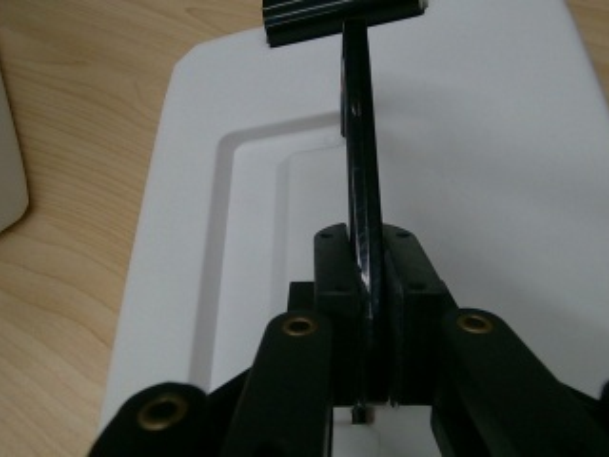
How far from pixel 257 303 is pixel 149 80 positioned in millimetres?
177

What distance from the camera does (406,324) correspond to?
7.2 centimetres

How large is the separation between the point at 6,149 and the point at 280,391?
0.815ft

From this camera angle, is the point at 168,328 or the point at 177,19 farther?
the point at 177,19

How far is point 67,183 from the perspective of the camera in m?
0.236

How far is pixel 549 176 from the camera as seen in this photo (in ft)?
0.400

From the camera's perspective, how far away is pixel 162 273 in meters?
0.154

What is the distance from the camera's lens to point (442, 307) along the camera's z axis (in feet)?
0.235

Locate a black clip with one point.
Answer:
(343,18)

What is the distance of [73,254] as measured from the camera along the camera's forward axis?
216 millimetres

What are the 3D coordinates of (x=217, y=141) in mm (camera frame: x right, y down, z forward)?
(-37, -37, 179)

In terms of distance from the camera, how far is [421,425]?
3.58 inches

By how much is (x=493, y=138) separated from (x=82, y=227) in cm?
20.1

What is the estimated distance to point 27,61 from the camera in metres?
0.286

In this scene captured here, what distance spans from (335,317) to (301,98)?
0.410ft

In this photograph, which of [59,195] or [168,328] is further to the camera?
[59,195]

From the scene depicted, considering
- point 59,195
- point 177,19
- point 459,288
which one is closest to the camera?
point 459,288

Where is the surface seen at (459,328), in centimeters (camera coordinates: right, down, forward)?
(2.6, 1.7, 6.7)
